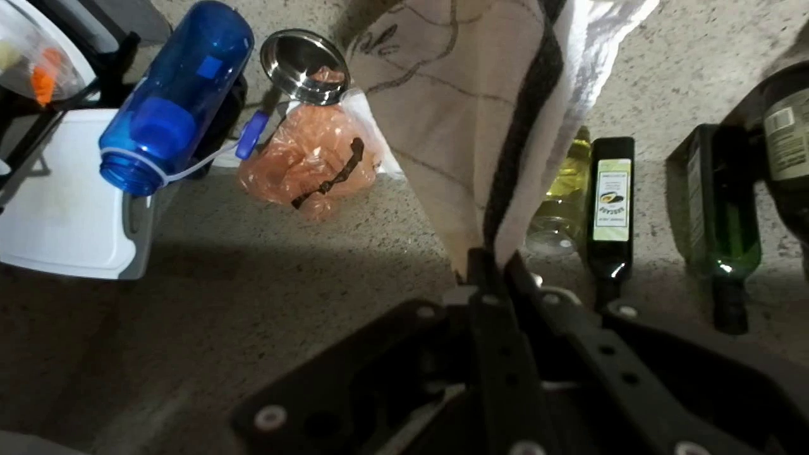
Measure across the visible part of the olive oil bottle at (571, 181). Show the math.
True size: about 18.6 cm
Edges: (548, 255), (588, 132)
Apparent size = sqrt((588 - 548)^2 + (255 - 132)^2) = 129 px
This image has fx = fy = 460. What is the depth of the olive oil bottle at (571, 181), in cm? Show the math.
Depth = focal length * true size / apparent size = 460 * 18.6 / 129 = 66.3 cm
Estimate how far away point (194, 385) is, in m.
0.758
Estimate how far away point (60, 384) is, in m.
0.826
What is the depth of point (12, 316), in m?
0.769
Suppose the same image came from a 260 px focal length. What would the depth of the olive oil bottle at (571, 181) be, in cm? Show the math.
Depth = focal length * true size / apparent size = 260 * 18.6 / 129 = 37.5 cm
